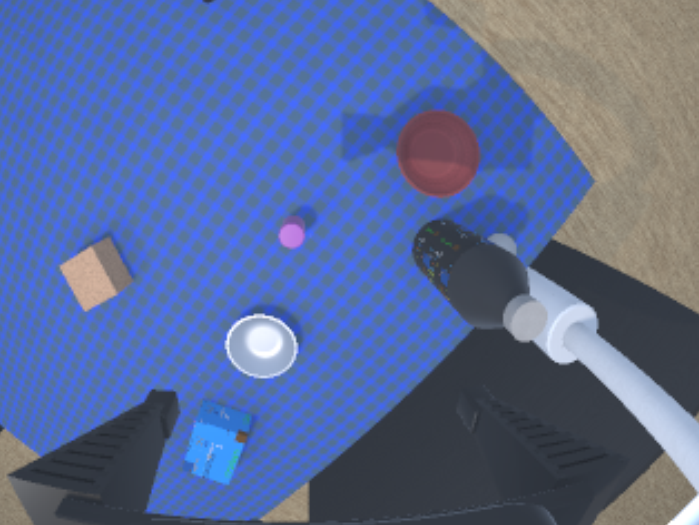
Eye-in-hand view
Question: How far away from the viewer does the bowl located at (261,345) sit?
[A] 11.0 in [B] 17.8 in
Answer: [B]

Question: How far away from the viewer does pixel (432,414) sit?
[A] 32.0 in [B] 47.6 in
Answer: [A]

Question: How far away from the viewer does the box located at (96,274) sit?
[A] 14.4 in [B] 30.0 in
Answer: [A]

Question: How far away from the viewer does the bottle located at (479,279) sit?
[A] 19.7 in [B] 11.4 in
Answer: [B]

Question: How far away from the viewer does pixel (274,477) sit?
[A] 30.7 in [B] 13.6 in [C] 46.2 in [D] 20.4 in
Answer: [D]

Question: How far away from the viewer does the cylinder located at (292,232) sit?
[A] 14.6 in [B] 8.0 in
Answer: [A]

